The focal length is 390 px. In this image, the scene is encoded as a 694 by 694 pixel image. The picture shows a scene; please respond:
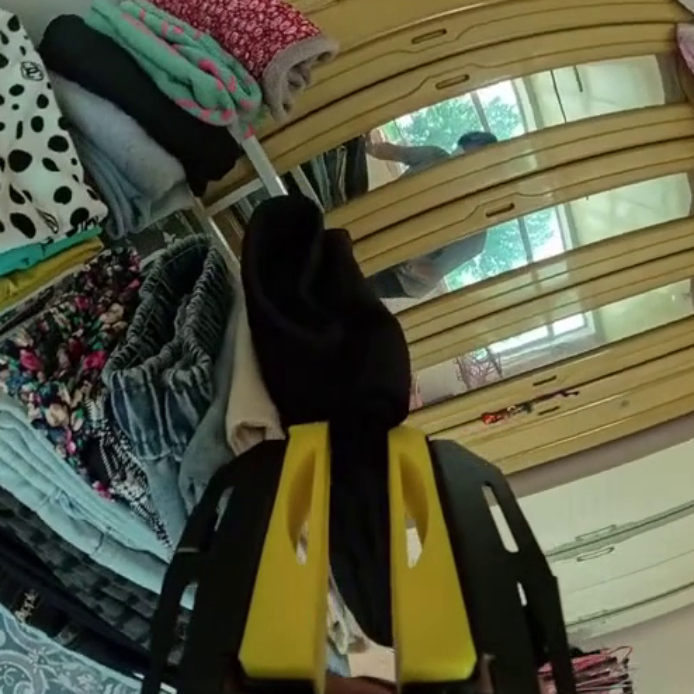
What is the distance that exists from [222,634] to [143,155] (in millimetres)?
444

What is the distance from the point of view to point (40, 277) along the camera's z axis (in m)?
0.254

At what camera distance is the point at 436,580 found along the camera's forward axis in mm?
66

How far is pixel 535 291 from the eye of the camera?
845mm

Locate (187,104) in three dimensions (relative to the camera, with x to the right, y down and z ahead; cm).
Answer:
(-15.8, -25.2, 35.3)

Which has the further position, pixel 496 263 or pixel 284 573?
pixel 496 263

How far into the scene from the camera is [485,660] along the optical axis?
5.0 cm

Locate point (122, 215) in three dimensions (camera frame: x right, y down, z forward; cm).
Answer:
(-23.4, -14.9, 38.0)

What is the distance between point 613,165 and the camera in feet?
2.255

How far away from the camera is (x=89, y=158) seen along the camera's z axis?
347 millimetres

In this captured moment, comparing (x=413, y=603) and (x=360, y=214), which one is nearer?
(x=413, y=603)

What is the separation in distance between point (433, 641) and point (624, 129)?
3.148ft

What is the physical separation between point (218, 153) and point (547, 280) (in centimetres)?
71.1

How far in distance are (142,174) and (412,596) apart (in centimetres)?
45.2

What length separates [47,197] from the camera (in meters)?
0.244

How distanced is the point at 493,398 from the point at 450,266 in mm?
453

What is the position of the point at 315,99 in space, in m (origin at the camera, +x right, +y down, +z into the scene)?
(-0.053, -0.414, 0.602)

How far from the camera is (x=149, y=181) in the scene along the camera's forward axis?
38.6 centimetres

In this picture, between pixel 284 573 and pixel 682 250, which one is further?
pixel 682 250

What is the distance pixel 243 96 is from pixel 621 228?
809mm

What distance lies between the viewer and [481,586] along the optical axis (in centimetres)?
6.4
